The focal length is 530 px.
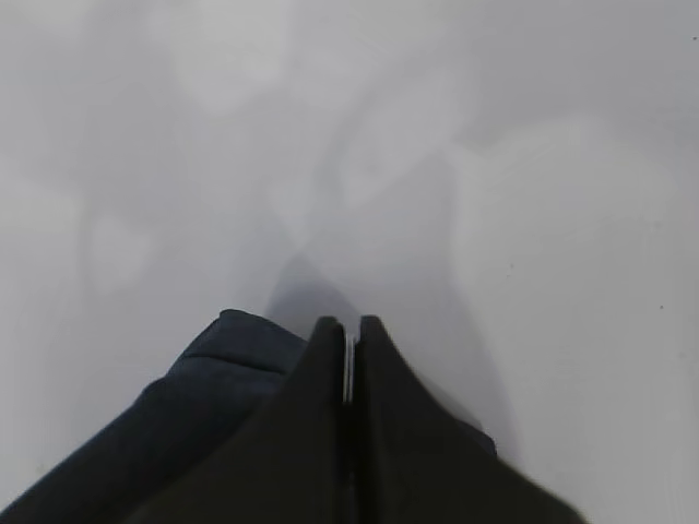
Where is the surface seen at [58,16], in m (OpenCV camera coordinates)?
(-0.194, -0.149, 0.358)

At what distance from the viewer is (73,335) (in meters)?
0.326

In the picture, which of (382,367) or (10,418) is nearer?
(382,367)

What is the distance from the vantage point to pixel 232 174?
290mm

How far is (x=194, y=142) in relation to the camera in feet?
0.991

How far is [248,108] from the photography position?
289 millimetres

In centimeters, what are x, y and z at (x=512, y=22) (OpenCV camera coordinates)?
(7.0, -9.6, 23.4)

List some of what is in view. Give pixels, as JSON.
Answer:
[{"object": "thin metal ring", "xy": [347, 366]}]

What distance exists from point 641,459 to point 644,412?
0.017 metres

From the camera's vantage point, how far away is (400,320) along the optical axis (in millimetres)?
244

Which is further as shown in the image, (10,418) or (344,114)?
(10,418)

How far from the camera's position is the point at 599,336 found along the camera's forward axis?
211 millimetres

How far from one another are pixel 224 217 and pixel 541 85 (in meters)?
0.170

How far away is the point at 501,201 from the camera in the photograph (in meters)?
0.229

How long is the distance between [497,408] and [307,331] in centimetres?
9.4

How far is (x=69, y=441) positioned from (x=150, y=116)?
0.647 ft

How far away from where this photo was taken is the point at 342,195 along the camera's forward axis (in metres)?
0.261
